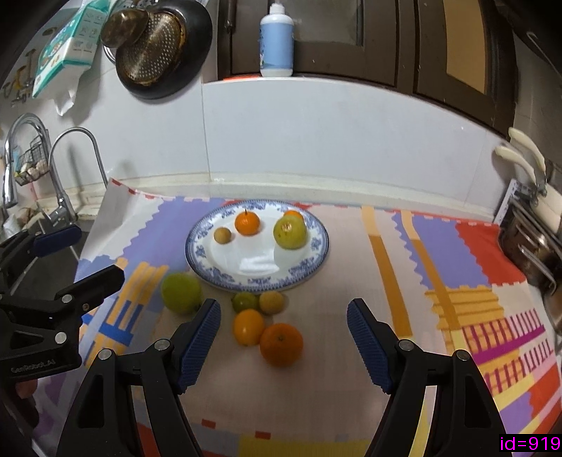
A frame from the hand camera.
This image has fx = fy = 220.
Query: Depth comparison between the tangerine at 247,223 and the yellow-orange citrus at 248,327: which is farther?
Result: tangerine
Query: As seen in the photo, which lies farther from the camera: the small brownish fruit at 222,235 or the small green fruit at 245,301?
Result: small brownish fruit
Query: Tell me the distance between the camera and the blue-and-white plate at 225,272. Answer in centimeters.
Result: 27.9
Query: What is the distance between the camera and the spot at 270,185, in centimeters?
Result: 41.1
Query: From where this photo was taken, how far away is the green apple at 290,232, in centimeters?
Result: 29.8
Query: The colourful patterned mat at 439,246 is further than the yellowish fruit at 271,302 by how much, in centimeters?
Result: 10.8
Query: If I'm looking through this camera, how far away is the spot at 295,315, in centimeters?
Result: 24.0
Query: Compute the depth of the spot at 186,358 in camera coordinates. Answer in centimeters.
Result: 6.8
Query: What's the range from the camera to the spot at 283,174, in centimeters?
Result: 40.9
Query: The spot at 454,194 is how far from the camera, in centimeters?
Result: 37.7
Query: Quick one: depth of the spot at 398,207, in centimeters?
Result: 40.5
